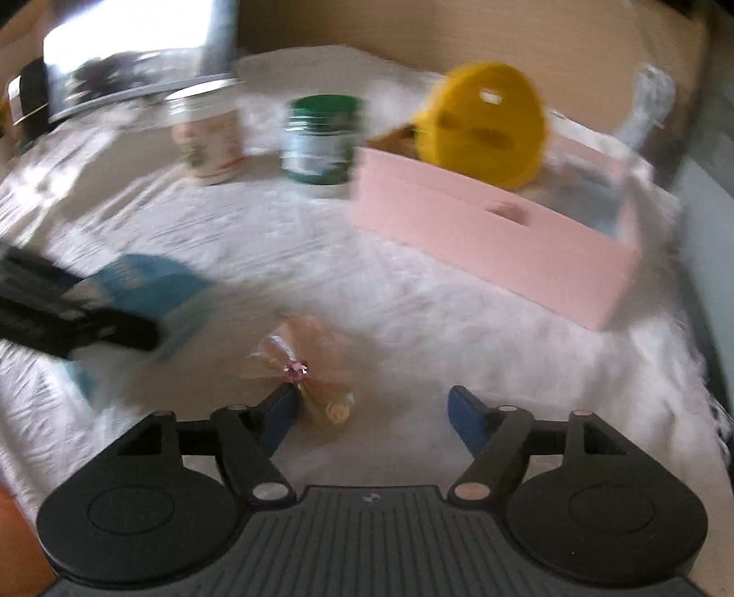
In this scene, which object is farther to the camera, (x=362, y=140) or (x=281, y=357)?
(x=362, y=140)

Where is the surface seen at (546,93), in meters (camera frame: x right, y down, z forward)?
(0.215, -0.265, 0.317)

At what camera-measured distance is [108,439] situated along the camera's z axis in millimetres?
133

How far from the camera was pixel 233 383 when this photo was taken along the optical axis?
0.534ft

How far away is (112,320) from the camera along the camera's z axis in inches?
5.04

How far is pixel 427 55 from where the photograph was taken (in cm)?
34.6

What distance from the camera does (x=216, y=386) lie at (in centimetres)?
16.0

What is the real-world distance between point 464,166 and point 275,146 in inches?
10.19

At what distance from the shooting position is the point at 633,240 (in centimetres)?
16.3

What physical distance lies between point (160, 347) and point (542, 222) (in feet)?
0.745

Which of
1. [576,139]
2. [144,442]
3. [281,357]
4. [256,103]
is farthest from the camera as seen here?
[256,103]

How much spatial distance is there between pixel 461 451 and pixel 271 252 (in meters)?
0.178

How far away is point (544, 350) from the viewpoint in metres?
0.185

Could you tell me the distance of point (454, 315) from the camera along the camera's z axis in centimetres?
20.1

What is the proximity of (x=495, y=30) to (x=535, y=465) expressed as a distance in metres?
0.441

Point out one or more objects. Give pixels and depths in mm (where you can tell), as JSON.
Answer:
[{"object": "packet", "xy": [151, 285], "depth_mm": 155}, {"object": "pink tie", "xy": [303, 367]}]

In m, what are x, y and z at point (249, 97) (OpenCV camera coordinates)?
(-0.167, -0.293, 0.383)
